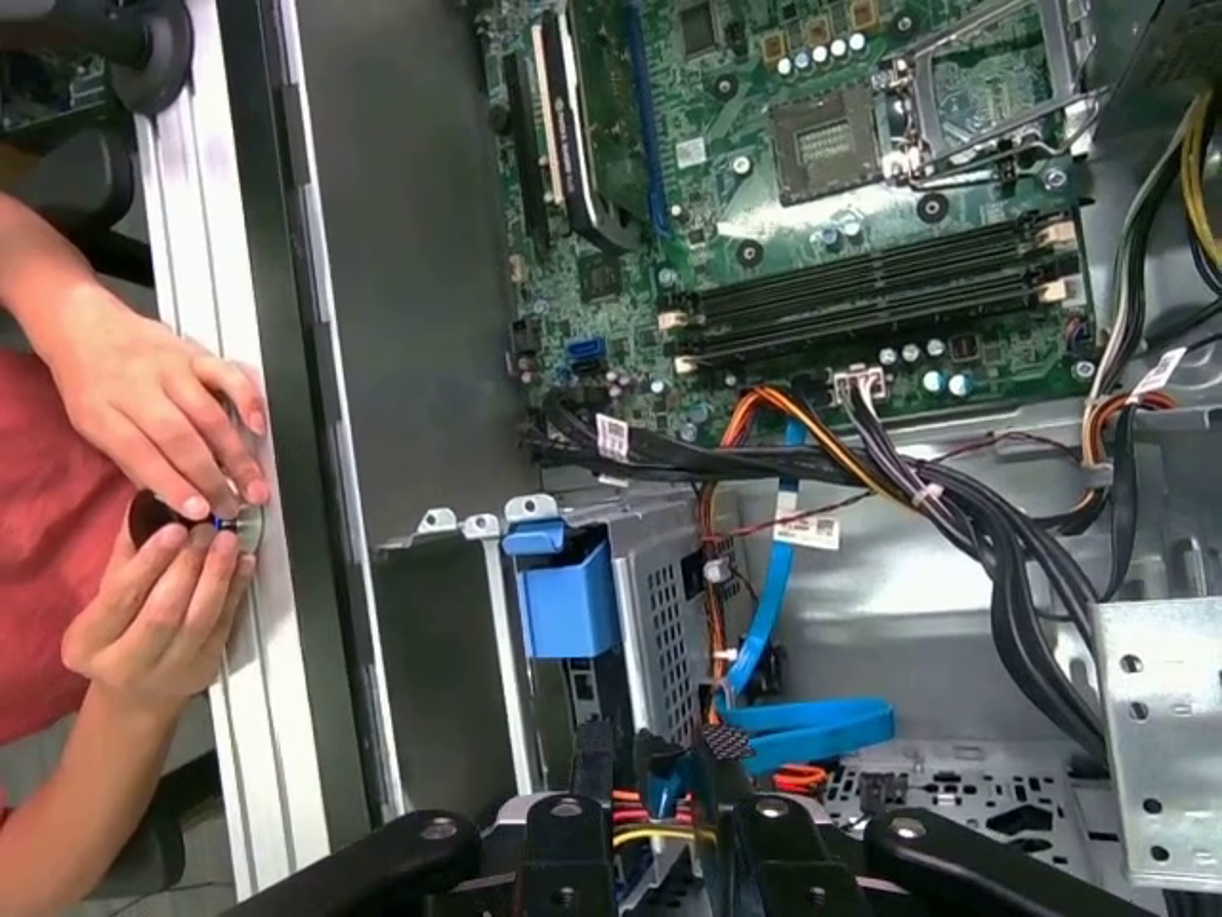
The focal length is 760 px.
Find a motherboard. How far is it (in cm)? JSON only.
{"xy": [812, 195], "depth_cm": 31.9}
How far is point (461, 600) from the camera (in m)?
0.312
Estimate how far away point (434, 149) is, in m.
0.328
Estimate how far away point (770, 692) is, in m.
0.312
